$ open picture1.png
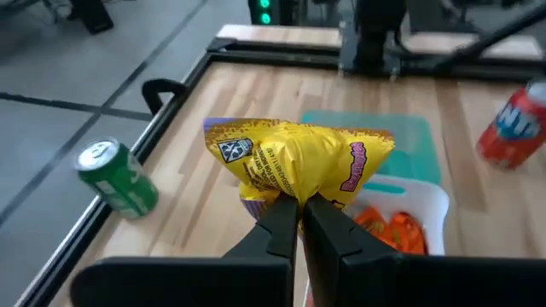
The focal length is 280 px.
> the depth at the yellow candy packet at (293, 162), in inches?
approx. 3.8 inches
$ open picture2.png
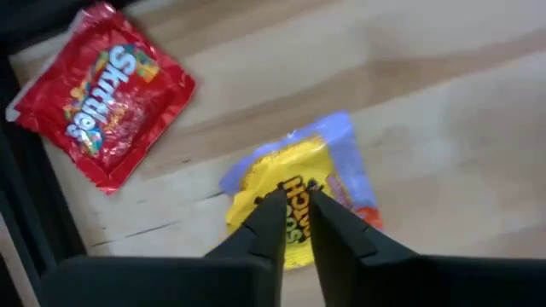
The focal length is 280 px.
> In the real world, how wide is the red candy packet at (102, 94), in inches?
approx. 2.7 inches
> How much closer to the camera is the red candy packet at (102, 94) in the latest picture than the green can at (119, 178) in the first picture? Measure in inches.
7.8 inches
